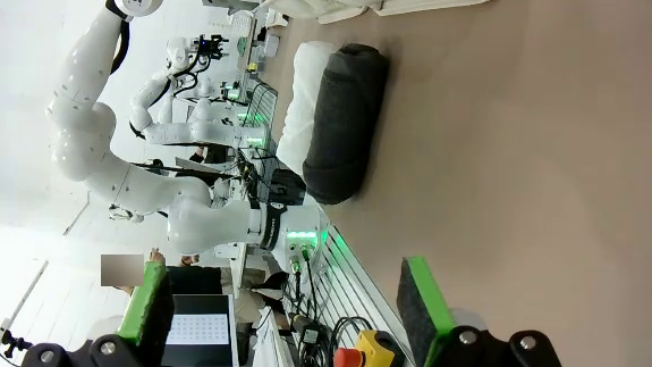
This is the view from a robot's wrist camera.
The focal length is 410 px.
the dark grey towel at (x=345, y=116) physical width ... 3.2 in
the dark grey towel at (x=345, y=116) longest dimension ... 8.5 in
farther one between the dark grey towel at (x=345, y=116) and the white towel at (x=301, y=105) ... the white towel
